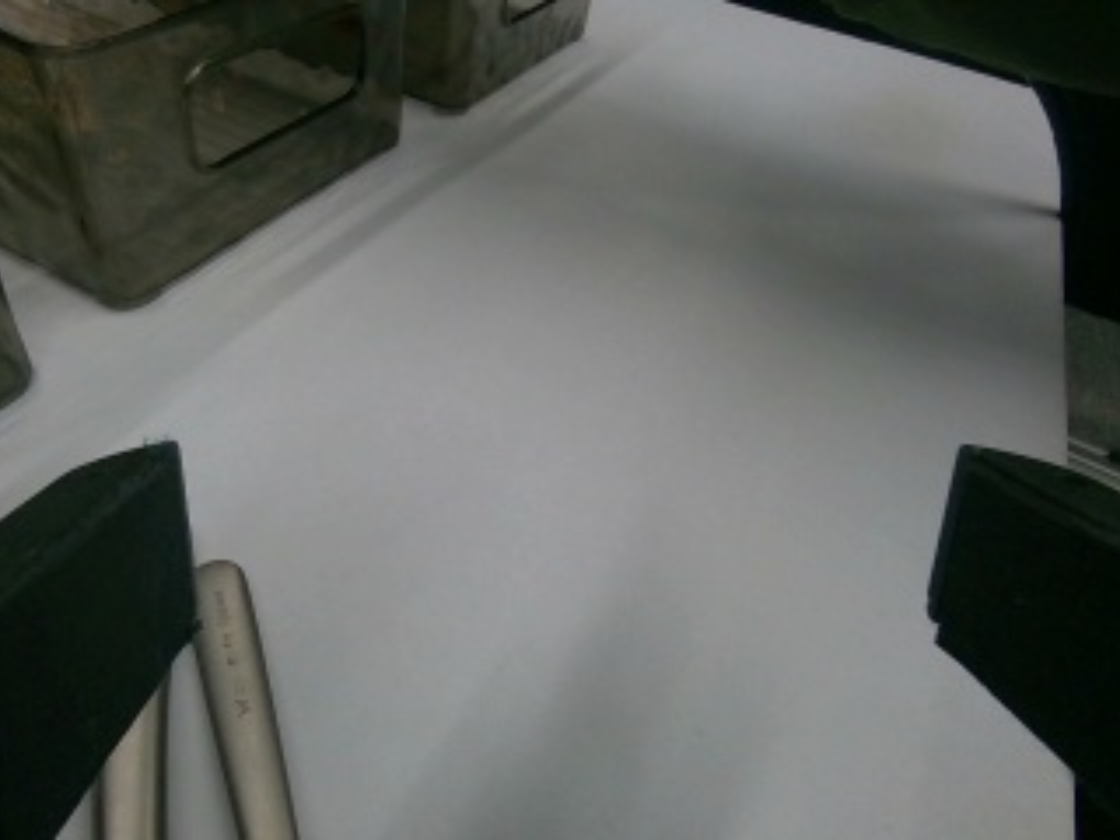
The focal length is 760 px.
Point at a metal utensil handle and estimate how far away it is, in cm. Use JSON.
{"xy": [229, 642], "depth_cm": 16.1}
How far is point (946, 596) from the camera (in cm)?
8.0
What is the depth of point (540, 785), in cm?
15.2
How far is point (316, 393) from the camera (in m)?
0.22
